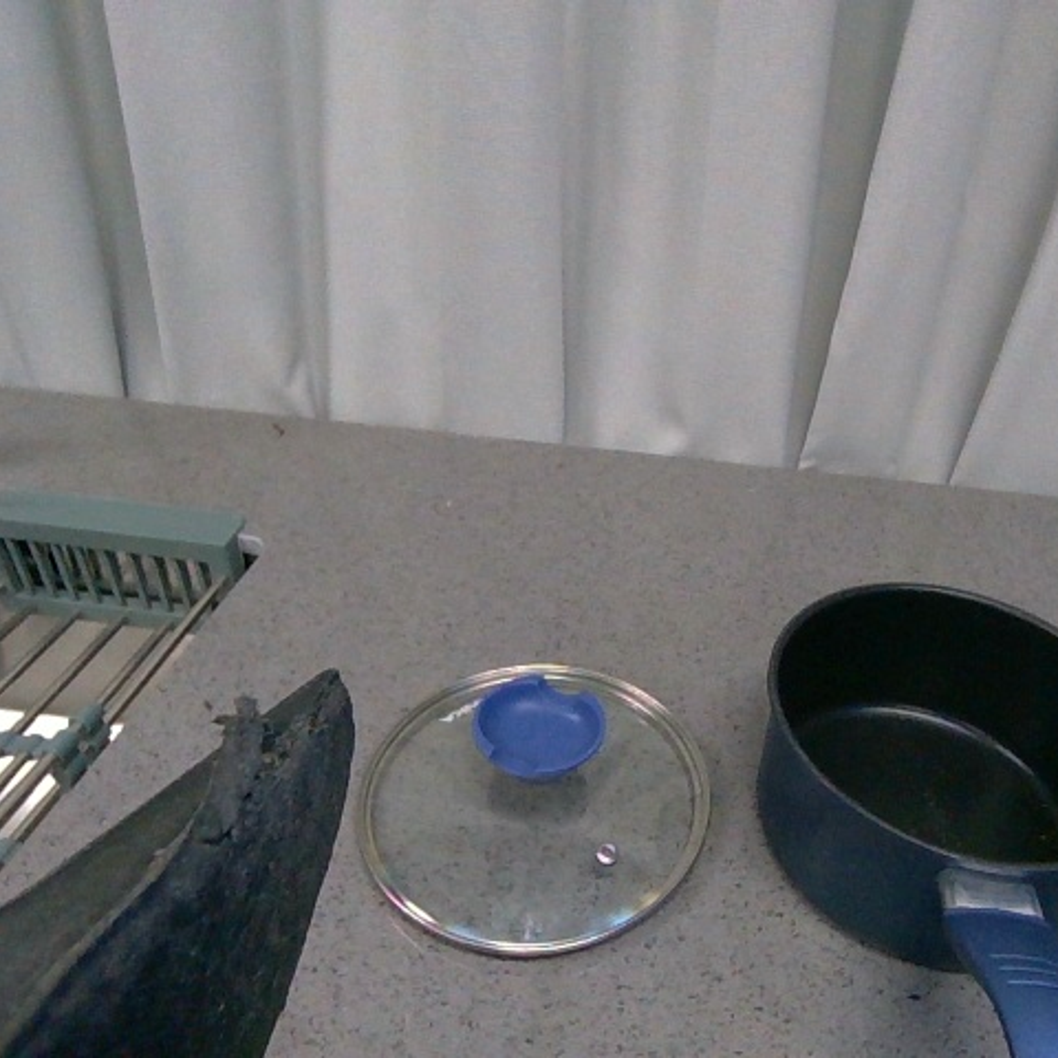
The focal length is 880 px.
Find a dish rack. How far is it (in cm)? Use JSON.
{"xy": [71, 596], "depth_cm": 64.2}
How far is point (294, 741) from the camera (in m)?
0.083
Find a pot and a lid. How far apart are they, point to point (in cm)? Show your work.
Pot: pixel (933, 814), depth ≈ 43.0 cm
Lid: pixel (536, 865), depth ≈ 39.6 cm
Offset across the image ≈ 19.1 cm
Depth offset = 43.0 - 39.6 = 3.4 cm
Total distance = √(offset across the image² + depth offset²) = √(19.1² + 3.4²) = 19.4 cm
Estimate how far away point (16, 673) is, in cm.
58.0
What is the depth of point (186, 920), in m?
0.068
